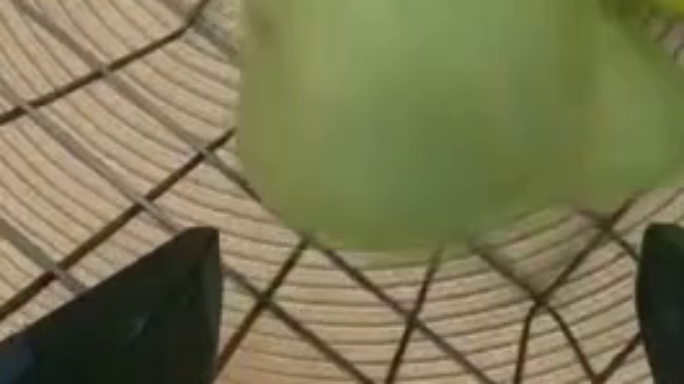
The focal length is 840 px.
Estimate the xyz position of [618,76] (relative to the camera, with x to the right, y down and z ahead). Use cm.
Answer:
(5.0, -2.1, 15.1)

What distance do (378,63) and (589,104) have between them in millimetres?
44

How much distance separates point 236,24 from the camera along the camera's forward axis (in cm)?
20.7

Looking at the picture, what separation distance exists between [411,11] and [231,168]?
0.329ft

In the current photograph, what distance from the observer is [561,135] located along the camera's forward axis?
142mm

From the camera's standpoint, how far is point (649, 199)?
0.202 m

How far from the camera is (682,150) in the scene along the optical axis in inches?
6.50

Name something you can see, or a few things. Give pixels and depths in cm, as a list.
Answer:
- green pear [437, 52]: 12.4 cm

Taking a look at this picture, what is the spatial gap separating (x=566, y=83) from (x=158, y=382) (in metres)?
0.086

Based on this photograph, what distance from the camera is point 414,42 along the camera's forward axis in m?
0.124

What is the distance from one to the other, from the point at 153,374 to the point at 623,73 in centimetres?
10.7

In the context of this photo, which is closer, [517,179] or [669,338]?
[669,338]

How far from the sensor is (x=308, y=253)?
0.215 metres

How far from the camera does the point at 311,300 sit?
0.714ft

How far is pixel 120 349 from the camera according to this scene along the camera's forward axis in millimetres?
72

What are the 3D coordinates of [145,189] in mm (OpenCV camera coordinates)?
(-51, -1, 219)
